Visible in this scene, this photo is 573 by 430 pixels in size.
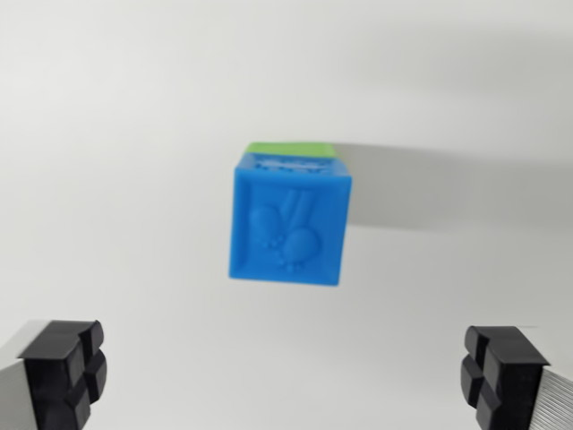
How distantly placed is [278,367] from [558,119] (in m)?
0.260

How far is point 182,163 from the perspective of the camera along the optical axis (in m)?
0.303

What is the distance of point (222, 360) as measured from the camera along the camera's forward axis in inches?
13.63

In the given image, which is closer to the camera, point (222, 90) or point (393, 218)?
point (222, 90)

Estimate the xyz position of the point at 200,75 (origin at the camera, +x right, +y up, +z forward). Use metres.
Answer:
(-0.059, 0.089, 0.287)

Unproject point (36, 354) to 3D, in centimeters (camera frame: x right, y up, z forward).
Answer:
(-5.1, -2.7, 9.0)

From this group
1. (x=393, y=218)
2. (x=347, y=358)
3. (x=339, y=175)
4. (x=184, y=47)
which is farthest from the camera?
(x=347, y=358)

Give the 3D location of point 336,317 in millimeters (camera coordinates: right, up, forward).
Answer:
(31, -75, 335)

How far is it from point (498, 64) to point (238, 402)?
0.996 ft

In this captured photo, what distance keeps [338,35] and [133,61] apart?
128 millimetres

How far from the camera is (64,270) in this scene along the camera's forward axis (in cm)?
32.6

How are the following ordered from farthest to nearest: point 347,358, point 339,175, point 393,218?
point 347,358
point 393,218
point 339,175

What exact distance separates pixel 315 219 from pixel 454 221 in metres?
0.145

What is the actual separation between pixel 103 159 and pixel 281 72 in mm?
131

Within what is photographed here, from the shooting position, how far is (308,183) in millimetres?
204

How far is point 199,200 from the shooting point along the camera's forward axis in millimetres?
310

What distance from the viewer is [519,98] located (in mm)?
290

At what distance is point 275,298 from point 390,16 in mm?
203

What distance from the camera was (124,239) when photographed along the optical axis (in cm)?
31.9

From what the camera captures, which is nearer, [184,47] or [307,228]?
[307,228]

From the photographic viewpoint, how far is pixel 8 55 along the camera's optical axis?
0.284 m

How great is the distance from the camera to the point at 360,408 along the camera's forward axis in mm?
358

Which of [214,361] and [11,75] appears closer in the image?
[11,75]
